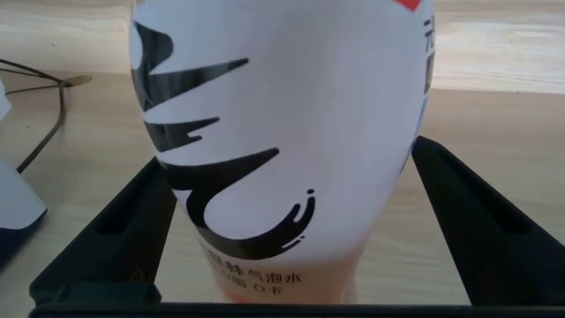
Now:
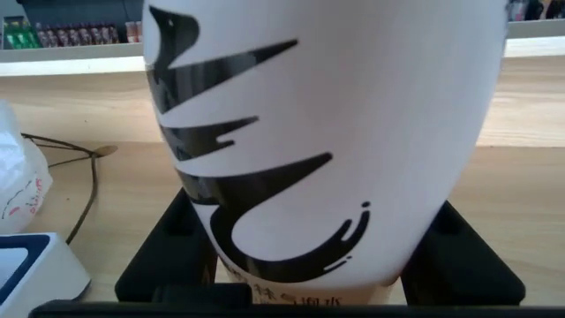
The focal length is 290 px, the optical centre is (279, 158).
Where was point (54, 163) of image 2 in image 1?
[14, 90]
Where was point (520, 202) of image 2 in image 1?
[549, 149]
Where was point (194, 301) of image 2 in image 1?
on the gripper
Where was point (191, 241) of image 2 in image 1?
on the gripper
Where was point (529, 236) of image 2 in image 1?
[561, 183]
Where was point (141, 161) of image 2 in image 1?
[118, 92]
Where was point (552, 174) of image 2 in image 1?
out of view
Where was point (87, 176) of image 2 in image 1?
[54, 105]
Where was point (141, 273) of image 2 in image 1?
on the gripper
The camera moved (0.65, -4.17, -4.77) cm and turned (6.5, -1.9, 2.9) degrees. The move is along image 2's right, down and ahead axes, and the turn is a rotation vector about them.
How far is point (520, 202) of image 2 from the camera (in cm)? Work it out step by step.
Match in image 1: (549, 149)
Lens distortion: small
With the camera's turn undone = (549, 149) rotated by (-6.5, 1.9, -2.9) degrees = (568, 168)
Parallax in x = 568 - 520 = 48 px
Pixels from centre = 568 - 279 = 289 px
Depth = (focal length * move right - pixels from centre * move ahead) / parallax = (290 * 0.65 - 289 * (-4.77)) / 48 = (188.5 - (-1378.53)) / 48 = 1567.03 / 48 = 32.6 cm
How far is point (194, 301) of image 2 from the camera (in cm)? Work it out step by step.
Match in image 1: it moves with the camera, so can't triangulate
Estimated depth ≈ 6.1 cm
